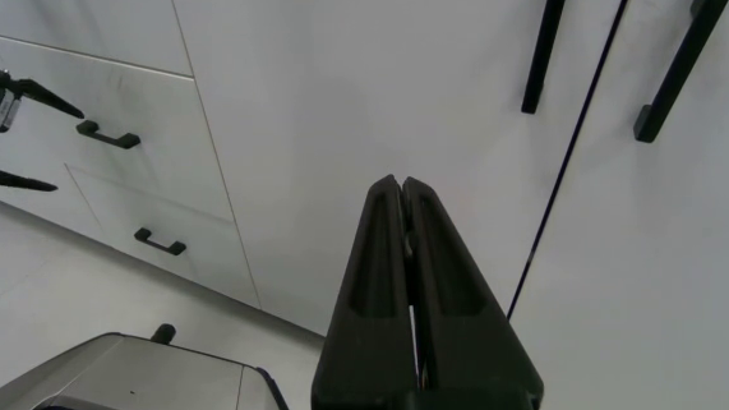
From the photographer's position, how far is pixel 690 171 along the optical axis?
0.29 metres

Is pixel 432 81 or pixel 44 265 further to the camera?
pixel 44 265

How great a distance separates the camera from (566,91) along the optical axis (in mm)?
292

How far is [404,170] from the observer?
0.42 meters

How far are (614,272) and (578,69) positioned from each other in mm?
195

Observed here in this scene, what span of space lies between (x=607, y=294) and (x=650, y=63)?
222 mm

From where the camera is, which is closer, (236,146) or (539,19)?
(539,19)

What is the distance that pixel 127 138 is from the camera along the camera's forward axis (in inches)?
22.26

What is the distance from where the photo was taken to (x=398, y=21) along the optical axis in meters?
0.33

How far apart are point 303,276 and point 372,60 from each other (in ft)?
1.18

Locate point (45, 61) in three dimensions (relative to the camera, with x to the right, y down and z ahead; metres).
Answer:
(-0.423, -0.190, 0.557)

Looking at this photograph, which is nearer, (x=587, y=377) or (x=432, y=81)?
(x=432, y=81)

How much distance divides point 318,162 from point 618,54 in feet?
0.97

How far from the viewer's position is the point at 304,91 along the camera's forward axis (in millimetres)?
407

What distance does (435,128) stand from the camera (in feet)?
1.22

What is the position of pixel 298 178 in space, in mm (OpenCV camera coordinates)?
(-77, -31, 490)

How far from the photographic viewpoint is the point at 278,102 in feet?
1.41
